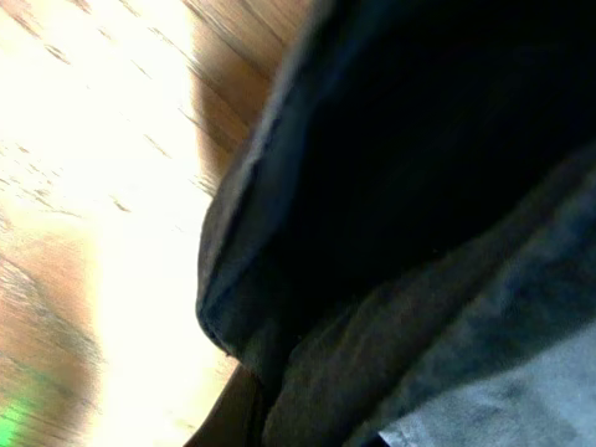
Checking: how far is the spot at pixel (34, 243) from my camera right now? 9.3 cm.
How much larger is the depth of the spot at pixel (102, 275) than that of the spot at pixel (73, 93)? 2.2 cm.
How far is the spot at pixel (109, 68) from the spot at pixel (102, 275)? 5.0 cm.
Depth of the spot at pixel (330, 371) from the viewer? 7.2 cm.
what is distance of the spot at pixel (216, 384) to the camera 12.3 cm.
The spot at pixel (109, 68) vs the spot at pixel (92, 401): is the first one farther from the camera? Nope.
